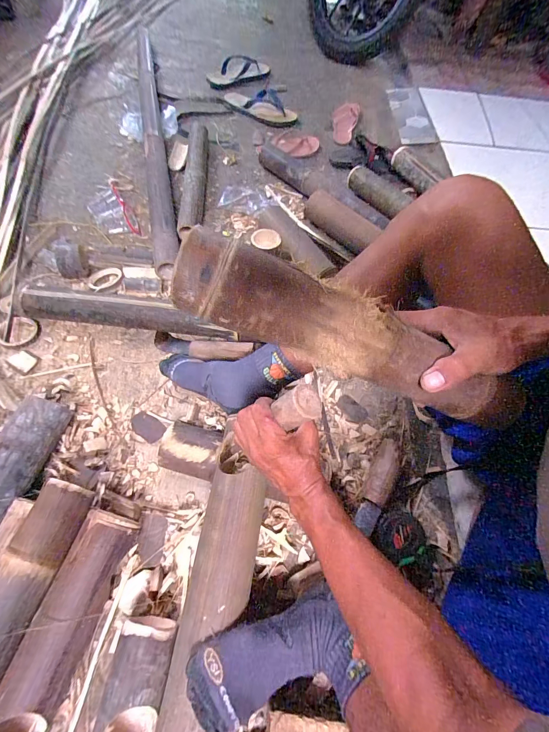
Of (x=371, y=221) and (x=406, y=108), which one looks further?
(x=406, y=108)

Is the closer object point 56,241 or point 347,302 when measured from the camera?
point 347,302

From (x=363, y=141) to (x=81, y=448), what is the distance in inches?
47.18

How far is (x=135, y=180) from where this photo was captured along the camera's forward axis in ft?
3.038

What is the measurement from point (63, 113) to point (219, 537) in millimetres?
1372

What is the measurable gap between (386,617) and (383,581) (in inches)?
1.10

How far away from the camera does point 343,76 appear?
1.352 m

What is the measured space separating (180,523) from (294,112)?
1.427m

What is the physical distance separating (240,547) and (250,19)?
235.2 cm

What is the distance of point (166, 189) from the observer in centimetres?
88.3

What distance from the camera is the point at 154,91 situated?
118.0 centimetres

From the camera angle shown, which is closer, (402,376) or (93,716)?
(402,376)

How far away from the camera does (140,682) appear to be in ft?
1.235

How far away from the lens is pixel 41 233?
800 millimetres

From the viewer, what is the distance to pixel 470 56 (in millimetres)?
1383

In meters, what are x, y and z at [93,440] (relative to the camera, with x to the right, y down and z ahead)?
(-0.309, 0.128, 0.550)

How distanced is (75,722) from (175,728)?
15.2cm

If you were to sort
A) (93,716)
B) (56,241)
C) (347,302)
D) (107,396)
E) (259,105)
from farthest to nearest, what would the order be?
(259,105) > (56,241) > (107,396) > (93,716) > (347,302)

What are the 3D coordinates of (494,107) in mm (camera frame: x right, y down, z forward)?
(794, -934, 1165)

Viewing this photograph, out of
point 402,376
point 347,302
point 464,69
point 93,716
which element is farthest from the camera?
point 464,69

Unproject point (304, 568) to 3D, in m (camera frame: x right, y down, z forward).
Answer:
(0.047, 0.314, 0.500)

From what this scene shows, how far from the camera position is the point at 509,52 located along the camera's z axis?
147.6 centimetres

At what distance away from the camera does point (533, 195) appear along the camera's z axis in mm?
1005
